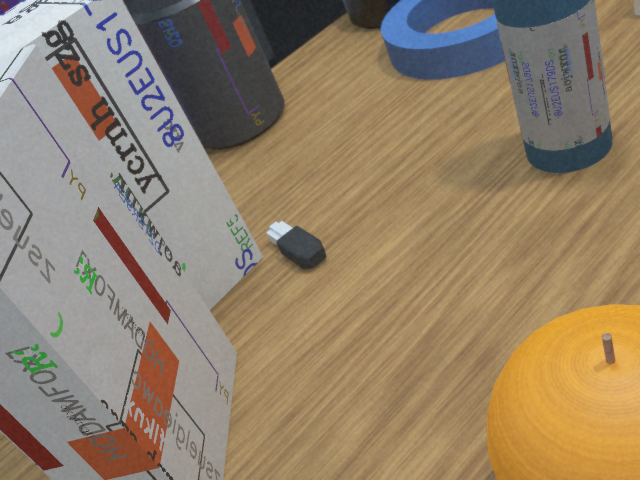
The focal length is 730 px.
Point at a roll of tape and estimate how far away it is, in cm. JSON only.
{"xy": [440, 48], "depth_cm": 48.2}
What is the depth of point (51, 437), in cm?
25.2
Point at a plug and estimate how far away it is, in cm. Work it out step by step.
Pixel: (297, 245)
Edge pixels: (286, 257), (305, 231)
Size in the image = √((305 − 286)² + (257 − 231)²) = 32 px
Physical size ≈ 1.8 cm
Depth = focal length × physical size ÷ size in the image = 730 × 1.8 ÷ 32 = 41.1 cm
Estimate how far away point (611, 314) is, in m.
0.22
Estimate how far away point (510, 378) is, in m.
0.22
